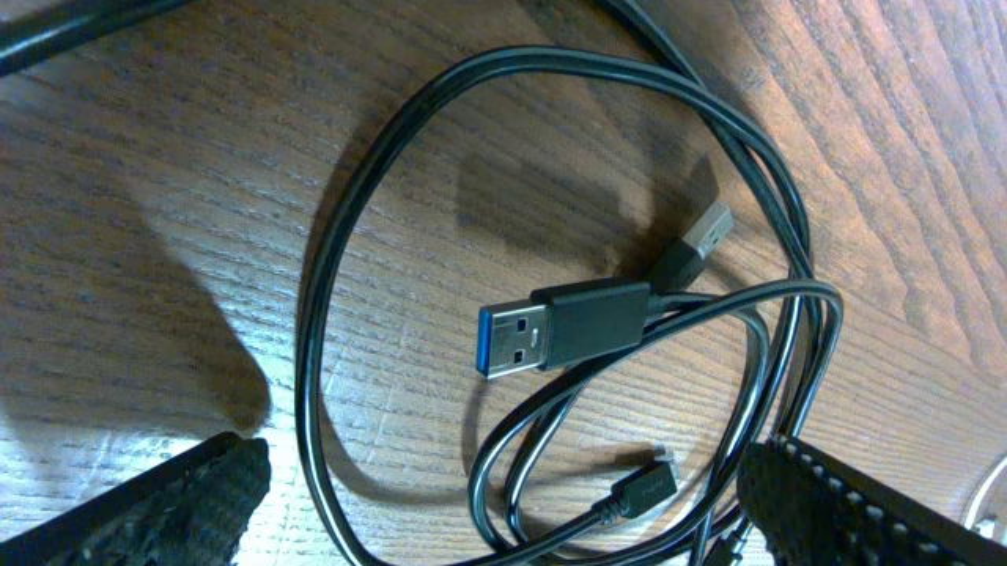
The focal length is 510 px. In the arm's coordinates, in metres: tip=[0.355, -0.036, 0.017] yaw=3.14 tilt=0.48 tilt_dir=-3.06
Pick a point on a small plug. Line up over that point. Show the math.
Small plug: pixel (645, 483)
Where the gripper would land: (447, 385)
Gap right in the picture ≈ 0.059 m
Gap up in the picture ≈ -0.049 m
Picture right, in the arm's axes = (cos(yaw), sin(yaw)) = (cos(3.14), sin(3.14)) = (-1.000, 0.002)
Picture up, in the arm's axes = (-sin(yaw), cos(yaw)) = (-0.002, -1.000)
Move = gap right × picture right + gap up × picture up = 0.059 × (-1.000, 0.002) + (-0.049) × (-0.002, -1.000) = (-0.059, 0.049) m
Target = tip + move = (0.355, -0.036) + (-0.059, 0.049) = (0.296, 0.013) m
Distance to move = √((-0.059)² + 0.049²) = 0.077 m
Lined up to begin with (within 0.02 m)? 0.077 ≥ 0.02, so no
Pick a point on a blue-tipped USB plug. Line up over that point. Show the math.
Blue-tipped USB plug: pixel (562, 327)
Where the gripper would land: (447, 385)
Gap right in the picture ≈ 0.014 m
Gap up in the picture ≈ 0.024 m
Picture right, in the arm's axes = (cos(yaw), sin(yaw)) = (cos(3.14), sin(3.14)) = (-1.000, 0.002)
Picture up, in the arm's axes = (-sin(yaw), cos(yaw)) = (-0.002, -1.000)
Move = gap right × picture right + gap up × picture up = 0.014 × (-1.000, 0.002) + 0.024 × (-0.002, -1.000) = (-0.014, -0.024) m
Target = tip + move = (0.355, -0.036) + (-0.014, -0.024) = (0.341, -0.060) m
Distance to move = √((-0.014)² + (-0.024)²) = 0.028 m
Lined up to begin with (within 0.02 m)? 0.028 ≥ 0.02, so no
